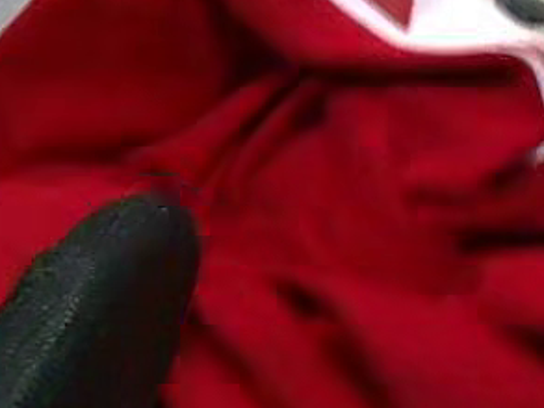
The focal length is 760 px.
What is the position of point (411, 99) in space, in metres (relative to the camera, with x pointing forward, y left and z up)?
(0.145, -0.027, 0.020)

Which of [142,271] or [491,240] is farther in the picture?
[491,240]

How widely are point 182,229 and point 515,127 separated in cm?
7.1

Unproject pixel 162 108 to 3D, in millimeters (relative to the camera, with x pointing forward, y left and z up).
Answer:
(171, 24, 21)

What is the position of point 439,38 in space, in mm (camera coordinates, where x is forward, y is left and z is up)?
(148, -33, 33)

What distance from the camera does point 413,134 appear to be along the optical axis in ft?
0.467

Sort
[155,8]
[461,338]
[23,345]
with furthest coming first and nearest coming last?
[155,8], [461,338], [23,345]

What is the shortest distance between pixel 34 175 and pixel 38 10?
38 millimetres

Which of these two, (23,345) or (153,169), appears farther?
(153,169)

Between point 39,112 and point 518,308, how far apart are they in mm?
118

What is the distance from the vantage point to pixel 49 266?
0.255 ft

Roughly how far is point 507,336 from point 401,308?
0.058 feet

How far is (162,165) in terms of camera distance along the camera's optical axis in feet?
0.551

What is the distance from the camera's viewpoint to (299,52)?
14.9 cm

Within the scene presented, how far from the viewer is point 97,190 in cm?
16.9

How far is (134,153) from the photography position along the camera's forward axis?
17.4cm

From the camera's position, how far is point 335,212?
142mm

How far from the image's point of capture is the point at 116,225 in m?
0.087

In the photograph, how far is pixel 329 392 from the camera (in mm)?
113

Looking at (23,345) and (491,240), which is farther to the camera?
(491,240)

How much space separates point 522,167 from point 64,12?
0.105 m

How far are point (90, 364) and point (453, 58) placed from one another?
0.098 m

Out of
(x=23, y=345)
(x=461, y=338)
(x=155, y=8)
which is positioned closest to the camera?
(x=23, y=345)
